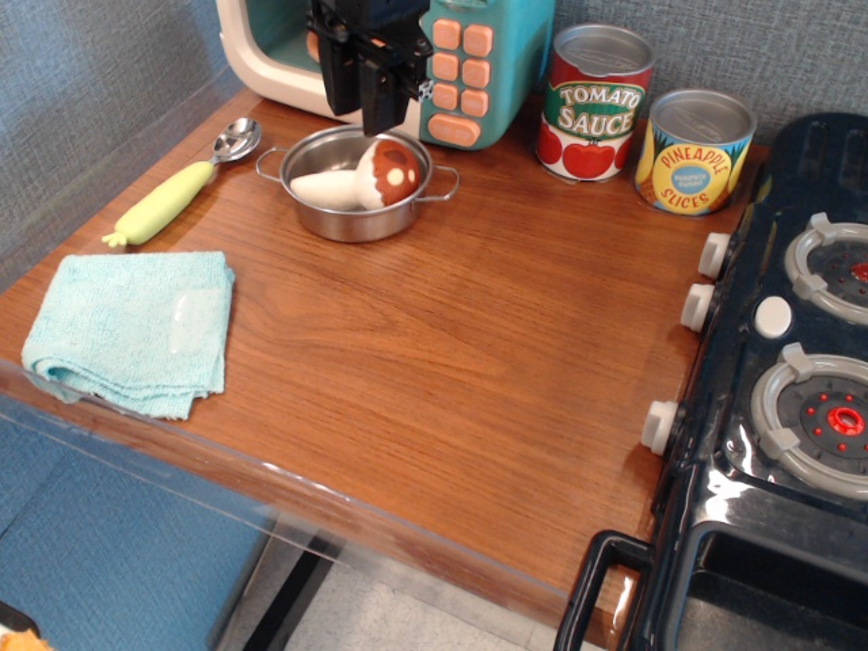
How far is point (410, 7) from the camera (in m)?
0.445
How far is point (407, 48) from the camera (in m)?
0.422
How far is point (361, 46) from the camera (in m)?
0.457
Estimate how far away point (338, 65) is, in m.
0.474
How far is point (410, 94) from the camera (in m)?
0.440
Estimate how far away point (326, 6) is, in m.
0.452
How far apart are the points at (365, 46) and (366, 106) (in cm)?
3.2
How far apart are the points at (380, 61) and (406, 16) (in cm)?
2.9
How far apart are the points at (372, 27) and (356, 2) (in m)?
0.015
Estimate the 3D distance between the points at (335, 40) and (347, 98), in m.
0.040
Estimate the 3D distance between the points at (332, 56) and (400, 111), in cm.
4.9
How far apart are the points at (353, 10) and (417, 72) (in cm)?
4.7
